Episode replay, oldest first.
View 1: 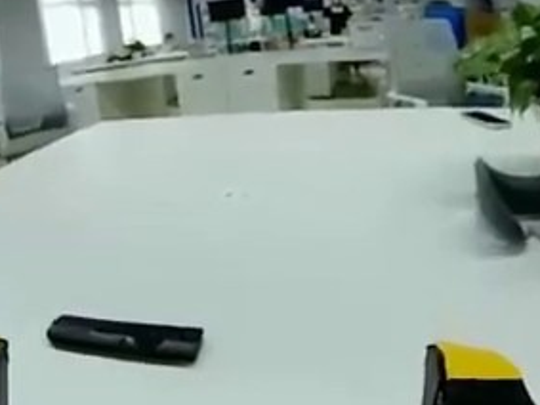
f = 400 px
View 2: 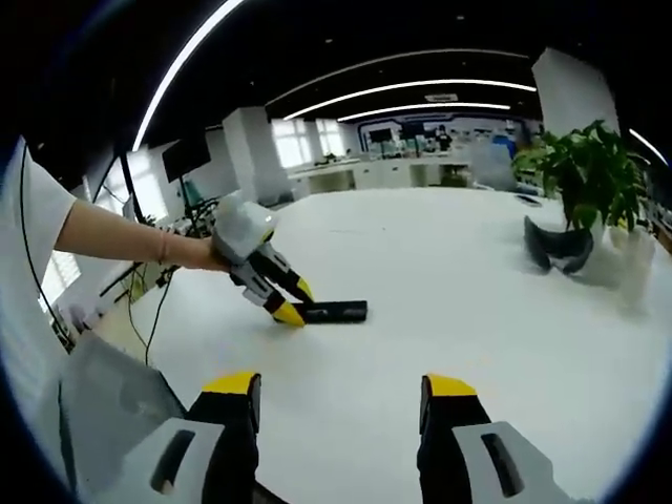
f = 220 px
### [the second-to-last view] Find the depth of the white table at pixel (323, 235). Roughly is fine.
Approximately 0.50 meters

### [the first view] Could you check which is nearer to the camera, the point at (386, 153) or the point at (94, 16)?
The point at (386, 153)

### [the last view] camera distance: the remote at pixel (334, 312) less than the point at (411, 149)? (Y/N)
Y

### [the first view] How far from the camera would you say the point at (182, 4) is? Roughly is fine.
Approximately 4.37 meters

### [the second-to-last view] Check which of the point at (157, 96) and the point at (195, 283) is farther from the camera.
The point at (157, 96)

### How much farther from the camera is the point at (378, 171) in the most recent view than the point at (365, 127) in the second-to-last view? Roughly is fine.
1.41 meters

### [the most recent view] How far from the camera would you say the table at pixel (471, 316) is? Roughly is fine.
Approximately 0.27 meters

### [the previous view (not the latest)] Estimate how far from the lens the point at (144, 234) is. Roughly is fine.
Approximately 0.53 meters

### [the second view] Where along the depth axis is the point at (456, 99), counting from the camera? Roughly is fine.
Approximately 2.95 meters

